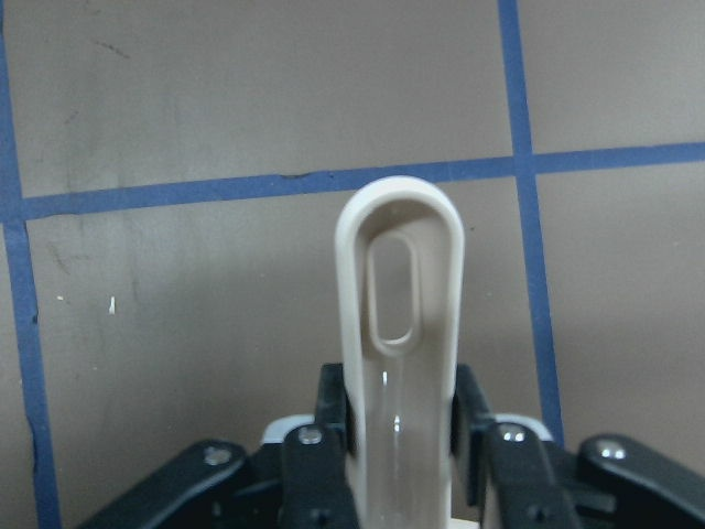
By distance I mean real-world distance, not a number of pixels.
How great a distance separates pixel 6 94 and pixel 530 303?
0.262m

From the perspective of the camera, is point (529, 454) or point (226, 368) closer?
point (529, 454)

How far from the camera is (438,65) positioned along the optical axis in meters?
0.248

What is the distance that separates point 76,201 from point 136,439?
0.368ft

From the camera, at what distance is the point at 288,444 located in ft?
0.349

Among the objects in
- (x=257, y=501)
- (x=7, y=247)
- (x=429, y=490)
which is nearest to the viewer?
(x=257, y=501)

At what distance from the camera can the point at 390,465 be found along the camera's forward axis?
167mm

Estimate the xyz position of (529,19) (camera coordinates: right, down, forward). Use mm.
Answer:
(82, -120, 251)

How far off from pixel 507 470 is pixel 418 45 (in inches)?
8.20

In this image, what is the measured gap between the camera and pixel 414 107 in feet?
0.809

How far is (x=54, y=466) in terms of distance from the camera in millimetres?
232

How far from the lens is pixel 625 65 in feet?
0.836

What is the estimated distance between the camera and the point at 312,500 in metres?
0.081

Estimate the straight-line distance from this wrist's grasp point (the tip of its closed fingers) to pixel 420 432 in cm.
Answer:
1.6

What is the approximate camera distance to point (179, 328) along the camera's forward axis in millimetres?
237

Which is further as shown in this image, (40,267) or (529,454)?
(40,267)

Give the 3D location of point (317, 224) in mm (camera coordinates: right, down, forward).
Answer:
(-20, -18, 242)

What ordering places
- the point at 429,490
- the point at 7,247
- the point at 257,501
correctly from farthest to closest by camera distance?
the point at 7,247 → the point at 429,490 → the point at 257,501

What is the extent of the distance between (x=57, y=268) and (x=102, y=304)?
1.02 inches

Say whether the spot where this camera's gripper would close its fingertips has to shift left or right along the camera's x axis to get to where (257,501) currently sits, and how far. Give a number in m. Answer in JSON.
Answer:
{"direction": "left", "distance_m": 0.032}

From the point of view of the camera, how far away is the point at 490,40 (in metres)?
0.250

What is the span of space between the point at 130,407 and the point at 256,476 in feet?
0.512

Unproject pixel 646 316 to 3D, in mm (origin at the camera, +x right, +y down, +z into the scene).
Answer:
(141, 26, 254)

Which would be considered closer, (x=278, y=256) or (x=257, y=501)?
(x=257, y=501)

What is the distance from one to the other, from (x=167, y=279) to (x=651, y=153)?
0.794 feet

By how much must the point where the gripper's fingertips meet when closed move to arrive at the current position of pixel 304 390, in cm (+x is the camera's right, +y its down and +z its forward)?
(-3.8, 2.1, 8.2)

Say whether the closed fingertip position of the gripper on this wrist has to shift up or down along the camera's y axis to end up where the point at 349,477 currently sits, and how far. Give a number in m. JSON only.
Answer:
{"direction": "down", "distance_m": 0.023}
